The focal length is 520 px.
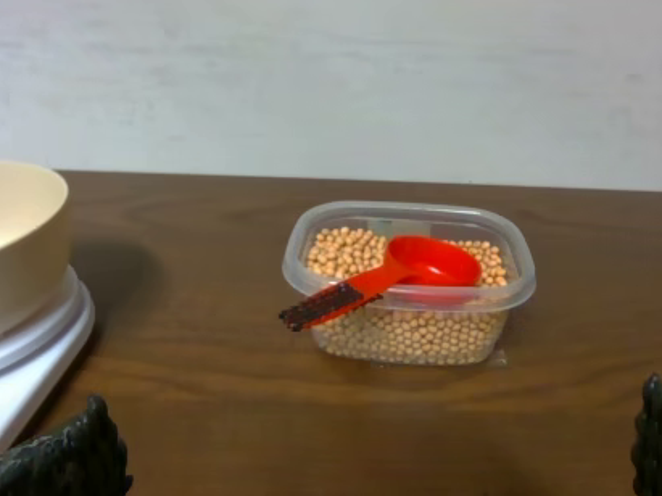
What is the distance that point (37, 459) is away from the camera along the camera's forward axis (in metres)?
0.079

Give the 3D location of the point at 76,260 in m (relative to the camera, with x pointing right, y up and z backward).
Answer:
(-0.219, -0.011, -0.466)

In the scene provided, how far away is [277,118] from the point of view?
1.937 ft

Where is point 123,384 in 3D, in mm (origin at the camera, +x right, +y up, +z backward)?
(-131, -86, -337)

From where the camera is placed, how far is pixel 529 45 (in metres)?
0.530

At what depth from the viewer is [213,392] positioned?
1.082 feet

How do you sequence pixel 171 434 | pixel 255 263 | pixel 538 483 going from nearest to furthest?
pixel 538 483
pixel 171 434
pixel 255 263

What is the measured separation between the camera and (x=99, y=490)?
9.1cm

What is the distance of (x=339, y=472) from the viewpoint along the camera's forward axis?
0.910 feet

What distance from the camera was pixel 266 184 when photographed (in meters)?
0.608

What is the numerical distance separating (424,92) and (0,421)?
18.53 inches

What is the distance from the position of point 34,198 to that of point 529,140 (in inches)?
19.07

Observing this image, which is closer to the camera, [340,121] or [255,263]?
[255,263]

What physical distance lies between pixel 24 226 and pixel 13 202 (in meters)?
0.018

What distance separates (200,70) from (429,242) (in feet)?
1.151

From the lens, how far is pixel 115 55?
22.40 inches

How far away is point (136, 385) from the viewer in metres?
0.335

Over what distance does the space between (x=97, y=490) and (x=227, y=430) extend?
0.730 ft

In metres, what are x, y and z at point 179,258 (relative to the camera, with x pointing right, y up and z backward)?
(-0.131, -0.009, -0.467)

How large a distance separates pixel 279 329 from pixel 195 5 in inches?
13.98

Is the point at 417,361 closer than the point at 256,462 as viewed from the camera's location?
No

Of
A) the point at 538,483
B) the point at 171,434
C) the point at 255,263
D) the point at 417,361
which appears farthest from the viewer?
the point at 255,263

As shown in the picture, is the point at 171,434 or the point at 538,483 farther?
the point at 171,434
